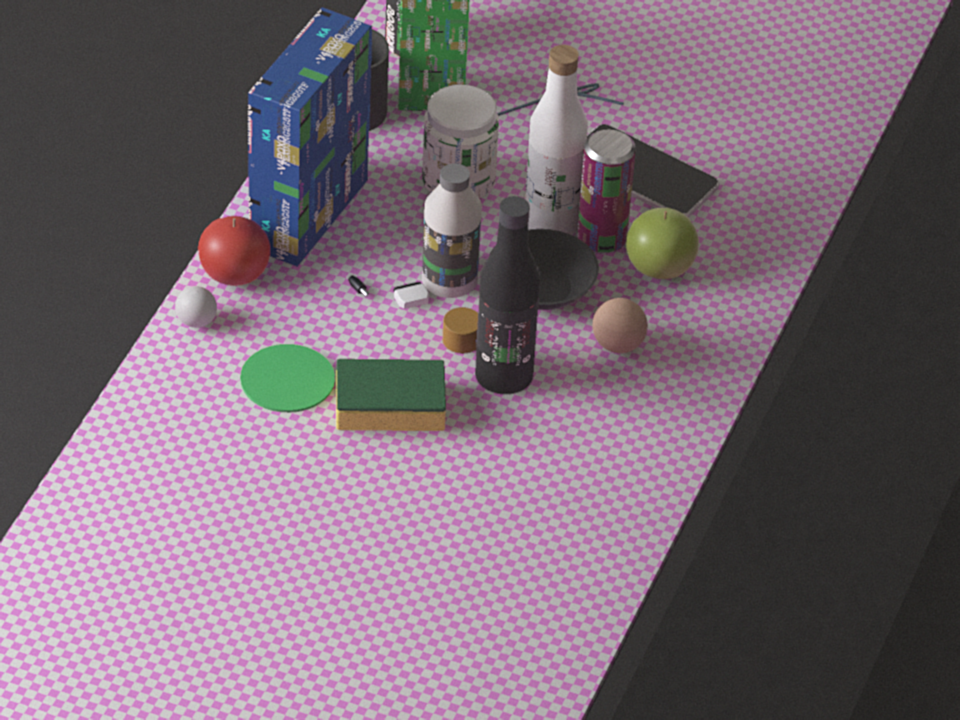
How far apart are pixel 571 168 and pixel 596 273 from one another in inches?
4.49

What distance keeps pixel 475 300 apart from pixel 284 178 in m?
0.238

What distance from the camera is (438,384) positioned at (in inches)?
165.45

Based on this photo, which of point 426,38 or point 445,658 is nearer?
point 445,658

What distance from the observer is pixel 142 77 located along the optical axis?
5828 millimetres

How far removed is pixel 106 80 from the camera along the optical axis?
5.820m

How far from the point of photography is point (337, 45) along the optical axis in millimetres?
4293

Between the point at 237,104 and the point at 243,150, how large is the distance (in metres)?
0.097

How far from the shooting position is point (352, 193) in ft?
14.568

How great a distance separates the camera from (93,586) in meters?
4.032

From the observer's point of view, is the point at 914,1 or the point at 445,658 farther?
the point at 914,1

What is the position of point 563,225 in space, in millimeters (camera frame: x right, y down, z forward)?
(88, -142, 4403)

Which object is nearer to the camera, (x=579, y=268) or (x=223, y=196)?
(x=579, y=268)

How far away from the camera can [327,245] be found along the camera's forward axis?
4.394 meters

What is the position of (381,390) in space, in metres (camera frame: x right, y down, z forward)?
(-0.099, 0.031, 4.193)

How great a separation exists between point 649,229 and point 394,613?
0.556 meters

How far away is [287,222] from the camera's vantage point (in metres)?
4.331
